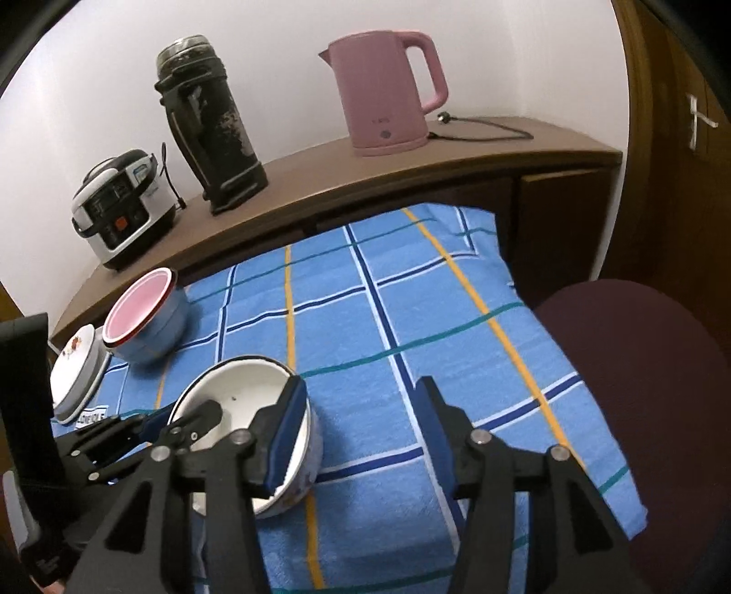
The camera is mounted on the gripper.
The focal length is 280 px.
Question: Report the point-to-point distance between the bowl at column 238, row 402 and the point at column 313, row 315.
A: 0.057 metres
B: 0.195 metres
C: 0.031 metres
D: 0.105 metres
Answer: D: 0.105 metres

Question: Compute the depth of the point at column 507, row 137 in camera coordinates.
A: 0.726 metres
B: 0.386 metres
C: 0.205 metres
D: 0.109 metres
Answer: B: 0.386 metres

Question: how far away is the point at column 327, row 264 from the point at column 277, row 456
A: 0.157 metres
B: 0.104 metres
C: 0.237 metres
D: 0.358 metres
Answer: C: 0.237 metres

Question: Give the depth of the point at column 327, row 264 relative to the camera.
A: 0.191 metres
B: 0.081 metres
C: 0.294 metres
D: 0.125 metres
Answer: C: 0.294 metres

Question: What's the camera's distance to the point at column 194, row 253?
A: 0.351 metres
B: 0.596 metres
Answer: A: 0.351 metres

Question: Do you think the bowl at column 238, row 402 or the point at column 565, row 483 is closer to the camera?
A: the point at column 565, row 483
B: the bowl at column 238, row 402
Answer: A: the point at column 565, row 483

